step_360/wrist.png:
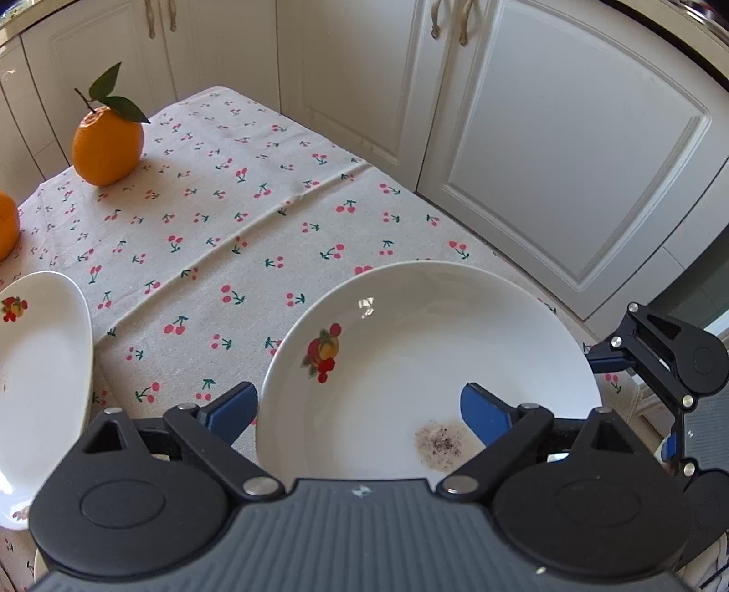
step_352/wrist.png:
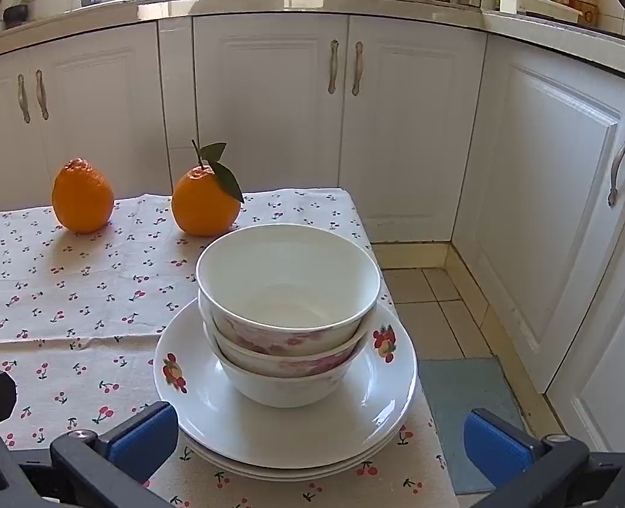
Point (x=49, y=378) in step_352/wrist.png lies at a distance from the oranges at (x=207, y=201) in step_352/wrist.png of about 255 mm.
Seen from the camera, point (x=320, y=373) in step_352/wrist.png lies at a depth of 252 mm.
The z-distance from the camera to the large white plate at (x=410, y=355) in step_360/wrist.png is 190 mm.
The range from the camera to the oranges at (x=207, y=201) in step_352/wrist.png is 488 mm.
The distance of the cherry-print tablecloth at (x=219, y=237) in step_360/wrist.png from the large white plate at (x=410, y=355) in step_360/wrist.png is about 161 mm.
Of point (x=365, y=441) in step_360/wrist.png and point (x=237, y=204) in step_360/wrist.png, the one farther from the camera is point (x=237, y=204) in step_360/wrist.png.
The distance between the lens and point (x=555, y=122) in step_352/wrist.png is 799 mm.
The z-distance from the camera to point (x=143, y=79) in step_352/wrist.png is 1033 mm.
